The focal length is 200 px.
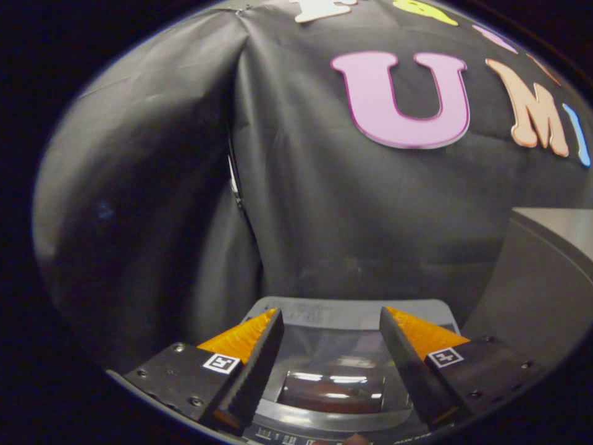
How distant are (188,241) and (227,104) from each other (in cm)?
31.7

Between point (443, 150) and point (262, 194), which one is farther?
point (262, 194)

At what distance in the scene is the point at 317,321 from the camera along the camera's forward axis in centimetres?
29.6

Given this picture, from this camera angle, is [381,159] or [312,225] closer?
[381,159]

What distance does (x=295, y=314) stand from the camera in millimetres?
319

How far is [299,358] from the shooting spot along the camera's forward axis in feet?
0.858

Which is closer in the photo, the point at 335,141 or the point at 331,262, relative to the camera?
the point at 335,141

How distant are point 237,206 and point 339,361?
1.264 ft

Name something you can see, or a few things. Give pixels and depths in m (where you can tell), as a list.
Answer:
- glossy dark lid window [331,386]
- control panel [285,438]
- washing machine [341,311]: 0.309 m

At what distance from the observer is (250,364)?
0.239ft

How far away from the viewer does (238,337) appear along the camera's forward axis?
0.327ft

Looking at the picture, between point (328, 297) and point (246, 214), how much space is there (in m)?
0.299

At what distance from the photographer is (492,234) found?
28.4 centimetres

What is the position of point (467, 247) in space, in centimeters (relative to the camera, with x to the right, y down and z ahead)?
(36.5, 6.0, 32.0)

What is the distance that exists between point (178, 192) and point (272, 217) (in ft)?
0.663

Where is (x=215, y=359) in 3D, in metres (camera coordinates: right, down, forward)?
(-0.043, 0.072, 0.069)

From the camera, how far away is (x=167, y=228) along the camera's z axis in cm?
29.8

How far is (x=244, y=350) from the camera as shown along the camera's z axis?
8.7 centimetres
